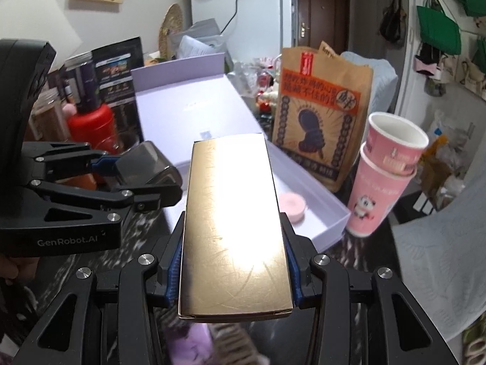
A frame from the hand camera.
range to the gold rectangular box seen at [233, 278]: 7.6 cm
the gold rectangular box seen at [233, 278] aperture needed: 4.3 cm
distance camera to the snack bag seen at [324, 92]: 31.2 cm
